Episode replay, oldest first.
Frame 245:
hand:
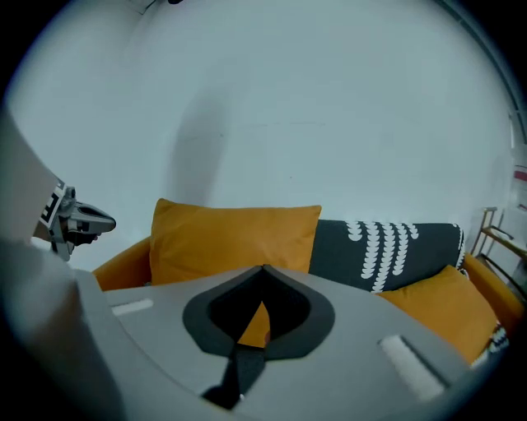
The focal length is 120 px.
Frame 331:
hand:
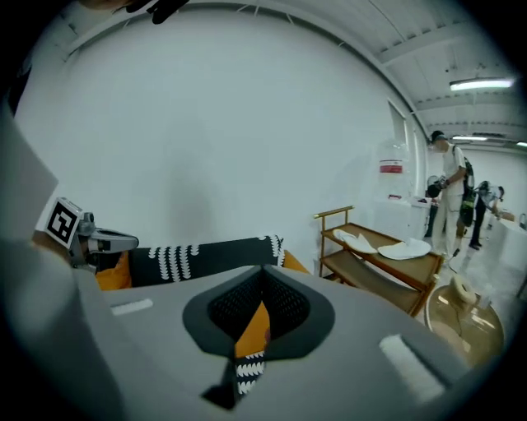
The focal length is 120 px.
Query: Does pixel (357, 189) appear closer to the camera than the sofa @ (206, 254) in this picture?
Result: Nope
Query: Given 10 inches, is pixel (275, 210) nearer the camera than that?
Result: Nope
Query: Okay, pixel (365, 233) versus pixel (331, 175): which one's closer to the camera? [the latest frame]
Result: Pixel (365, 233)
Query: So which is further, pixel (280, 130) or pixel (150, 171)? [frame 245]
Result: Pixel (150, 171)
